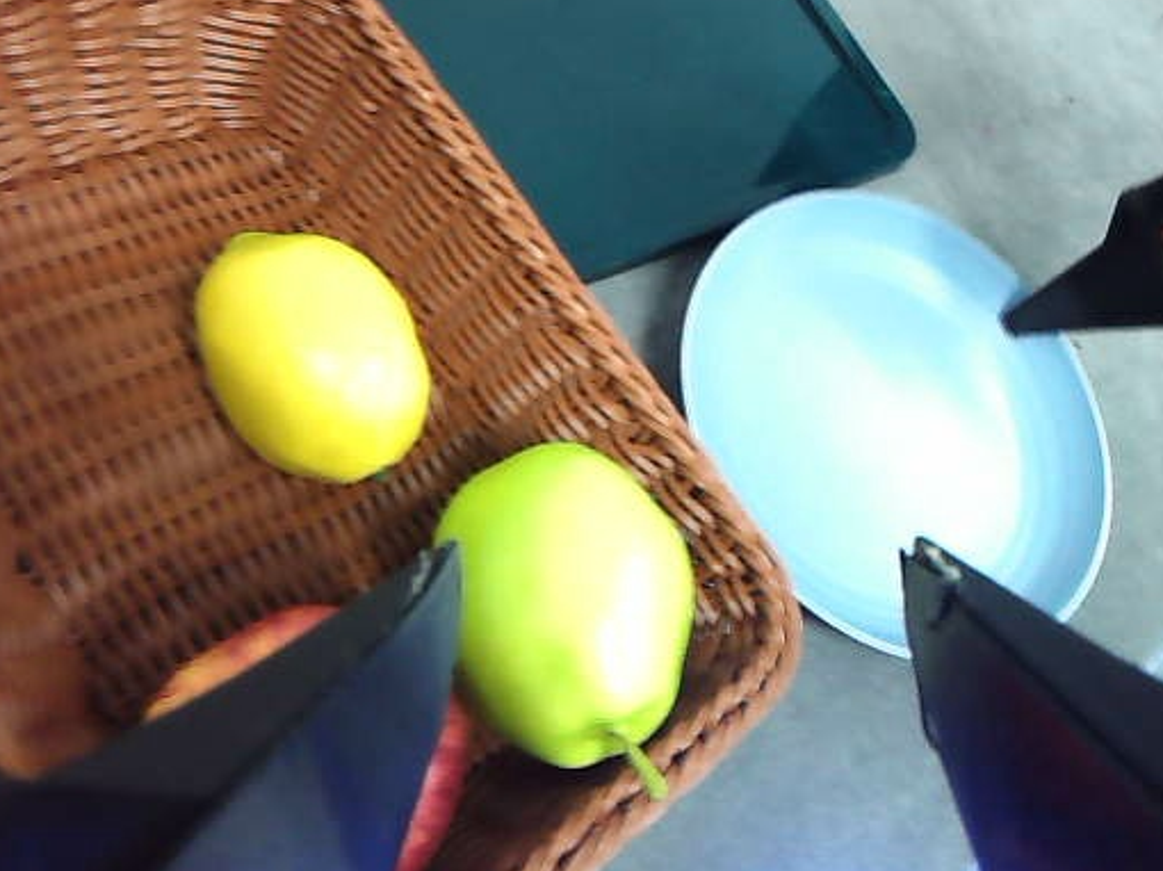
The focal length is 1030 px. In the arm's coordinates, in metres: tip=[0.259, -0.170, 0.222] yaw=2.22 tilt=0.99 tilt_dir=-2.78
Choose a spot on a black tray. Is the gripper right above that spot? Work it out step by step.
Black tray: at (623, 69)
Going straight down, the gripper lands at: (392, 862)
Offset right in the picture ≈ 0.053 m
Offset up in the picture ≈ 0.326 m
Picture right, in the arm's axes = (cos(yaw), sin(yaw)) = (cos(2.22), sin(2.22)) = (-0.605, 0.797)
Picture up, in the arm's axes = (-sin(yaw), cos(yaw)) = (-0.797, -0.605)
Move = offset right × picture right + offset up × picture up = 0.053 × (-0.605, 0.797) + 0.326 × (-0.797, -0.605) = (-0.292, -0.155) m
New position = tip + move = (0.259, -0.170) + (-0.292, -0.155) = (-0.033, -0.325) m
Length of the move = √((-0.292)² + (-0.155)²) = 0.331 m
Lined up (within 0.02 m)? 0.331 ≥ 0.02, so no
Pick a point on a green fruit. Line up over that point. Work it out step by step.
Green fruit: at (571, 598)
Going straight down, the gripper lands at: (392, 862)
Offset right in the picture ≈ 0.023 m
Offset up in the picture ≈ 0.050 m
Picture right, in the arm's axes = (cos(yaw), sin(yaw)) = (cos(2.22), sin(2.22)) = (-0.605, 0.797)
Picture up, in the arm's axes = (-sin(yaw), cos(yaw)) = (-0.797, -0.605)
Move = offset right × picture right + offset up × picture up = 0.023 × (-0.605, 0.797) + 0.050 × (-0.797, -0.605) = (-0.054, -0.012) m
New position = tip + move = (0.259, -0.170) + (-0.054, -0.012) = (0.205, -0.182) m
Length of the move = √((-0.054)² + (-0.012)²) = 0.055 m
Lined up to begin with (within 0.02 m)? 0.055 ≥ 0.02, so no
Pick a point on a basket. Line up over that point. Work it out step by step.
Basket: at (96, 69)
Going straight down, the gripper lands at: (392, 862)
Offset right in the picture ≈ -0.129 m
Offset up in the picture ≈ 0.214 m
Picture right, in the arm's axes = (cos(yaw), sin(yaw)) = (cos(2.22), sin(2.22)) = (-0.605, 0.797)
Picture up, in the arm's axes = (-sin(yaw), cos(yaw)) = (-0.797, -0.605)
Move = offset right × picture right + offset up × picture up = -0.129 × (-0.605, 0.797) + 0.214 × (-0.797, -0.605) = (-0.093, -0.232) m
New position = tip + move = (0.259, -0.170) + (-0.093, -0.232) = (0.166, -0.402) m
Length of the move = √((-0.093)² + (-0.232)²) = 0.250 m
Lined up to begin with (within 0.02 m)? 0.250 ≥ 0.02, so no
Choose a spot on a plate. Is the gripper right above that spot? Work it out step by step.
Plate: at (851, 388)
Going straight down, the gripper lands at: (392, 862)
Offset right in the picture ≈ 0.166 m
Offset up in the picture ≈ 0.191 m
Picture right, in the arm's axes = (cos(yaw), sin(yaw)) = (cos(2.22), sin(2.22)) = (-0.605, 0.797)
Picture up, in the arm's axes = (-sin(yaw), cos(yaw)) = (-0.797, -0.605)
Move = offset right × picture right + offset up × picture up = 0.166 × (-0.605, 0.797) + 0.191 × (-0.797, -0.605) = (-0.253, 0.017) m
New position = tip + move = (0.259, -0.170) + (-0.253, 0.017) = (0.006, -0.153) m
Length of the move = √((-0.253)² + 0.017²) = 0.254 m
Lined up (within 0.02 m)? 0.254 ≥ 0.02, so no
